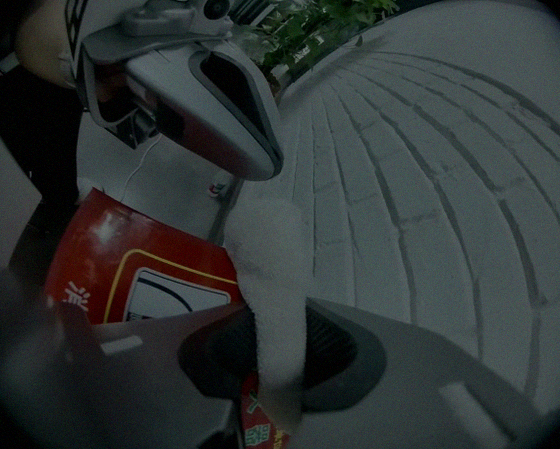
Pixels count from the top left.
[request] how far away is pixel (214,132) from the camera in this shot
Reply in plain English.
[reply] Maybe 6.0 cm.
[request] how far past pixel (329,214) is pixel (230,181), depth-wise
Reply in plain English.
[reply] Pixel (230,181) sits 52.6 cm further back.
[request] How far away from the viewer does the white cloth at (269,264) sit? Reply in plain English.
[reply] 8.6 cm.
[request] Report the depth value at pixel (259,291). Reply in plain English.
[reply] Maybe 8.3 cm.
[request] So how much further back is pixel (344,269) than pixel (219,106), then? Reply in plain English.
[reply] 11.7 cm, approximately.
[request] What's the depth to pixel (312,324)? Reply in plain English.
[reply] I'd say 7.7 cm.
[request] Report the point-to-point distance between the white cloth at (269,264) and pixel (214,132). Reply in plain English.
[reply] roughly 7.4 cm
